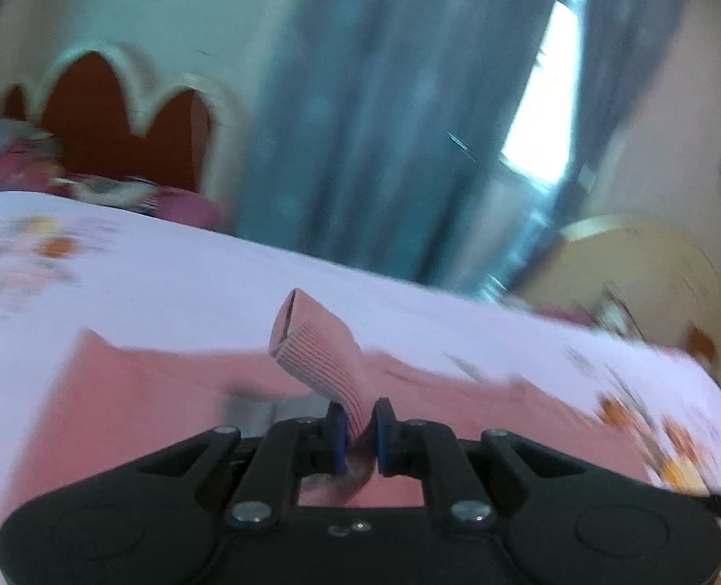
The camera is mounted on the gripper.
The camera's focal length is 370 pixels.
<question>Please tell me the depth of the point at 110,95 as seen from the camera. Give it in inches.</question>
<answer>Maybe 42.2 inches.</answer>
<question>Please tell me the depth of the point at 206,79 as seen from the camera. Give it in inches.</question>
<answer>Maybe 44.2 inches.</answer>
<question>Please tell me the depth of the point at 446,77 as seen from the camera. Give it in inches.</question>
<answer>Maybe 42.4 inches.</answer>
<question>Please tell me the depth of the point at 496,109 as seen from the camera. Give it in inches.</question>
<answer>Maybe 43.5 inches.</answer>
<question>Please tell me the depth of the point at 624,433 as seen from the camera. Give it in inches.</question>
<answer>Maybe 14.5 inches.</answer>
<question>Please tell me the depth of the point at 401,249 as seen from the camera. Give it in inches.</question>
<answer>Maybe 53.0 inches.</answer>
